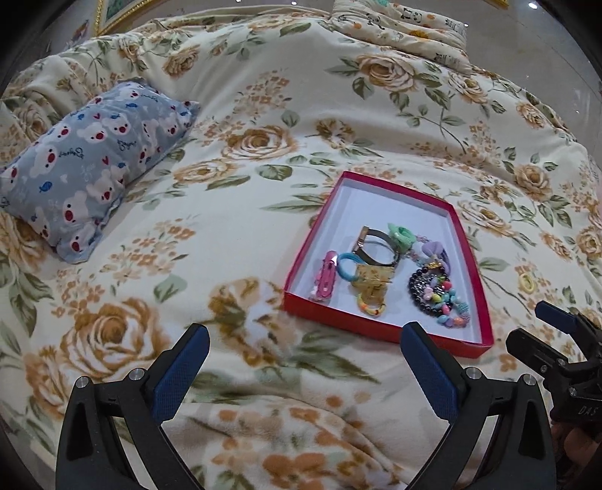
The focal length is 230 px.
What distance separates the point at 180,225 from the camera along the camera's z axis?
0.323 meters

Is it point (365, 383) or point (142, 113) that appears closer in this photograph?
point (365, 383)

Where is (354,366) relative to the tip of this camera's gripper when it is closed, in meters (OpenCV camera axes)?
(0.043, 0.058, 0.049)

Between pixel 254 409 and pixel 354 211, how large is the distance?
293 mm

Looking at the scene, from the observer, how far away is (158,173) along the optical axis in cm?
46.9

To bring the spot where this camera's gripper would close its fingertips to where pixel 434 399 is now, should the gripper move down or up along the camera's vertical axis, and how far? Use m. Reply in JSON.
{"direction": "down", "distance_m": 0.020}

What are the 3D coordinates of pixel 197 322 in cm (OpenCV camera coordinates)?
(-10.7, 6.3, 20.6)

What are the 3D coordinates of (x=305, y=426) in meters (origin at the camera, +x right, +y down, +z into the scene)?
(0.000, 0.112, 0.125)

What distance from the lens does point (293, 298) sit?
0.632ft

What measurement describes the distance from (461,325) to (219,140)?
2.049ft

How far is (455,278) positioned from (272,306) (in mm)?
231

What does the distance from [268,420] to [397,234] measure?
254 mm

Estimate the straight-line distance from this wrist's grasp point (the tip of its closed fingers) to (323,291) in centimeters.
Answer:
8.9

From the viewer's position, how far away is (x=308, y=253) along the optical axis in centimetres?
25.5

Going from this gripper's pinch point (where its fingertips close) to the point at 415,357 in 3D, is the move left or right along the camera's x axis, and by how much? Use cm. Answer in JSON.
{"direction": "right", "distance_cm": 5.1}

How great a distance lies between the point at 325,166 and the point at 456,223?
0.952 feet

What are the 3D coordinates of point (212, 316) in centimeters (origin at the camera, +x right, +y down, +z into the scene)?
(-8.9, 5.6, 20.7)

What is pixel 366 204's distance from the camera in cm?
36.1

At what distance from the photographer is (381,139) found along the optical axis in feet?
1.713

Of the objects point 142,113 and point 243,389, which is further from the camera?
point 142,113

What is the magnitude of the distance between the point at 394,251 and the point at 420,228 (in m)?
0.093

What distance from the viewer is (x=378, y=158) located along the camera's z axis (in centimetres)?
51.1

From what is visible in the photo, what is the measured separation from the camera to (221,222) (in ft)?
1.067

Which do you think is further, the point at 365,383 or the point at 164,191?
the point at 164,191

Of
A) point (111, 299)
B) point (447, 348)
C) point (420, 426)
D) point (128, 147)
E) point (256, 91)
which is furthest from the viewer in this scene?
point (256, 91)

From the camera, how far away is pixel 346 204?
357mm

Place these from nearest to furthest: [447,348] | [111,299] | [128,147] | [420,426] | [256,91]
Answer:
[420,426]
[447,348]
[111,299]
[128,147]
[256,91]
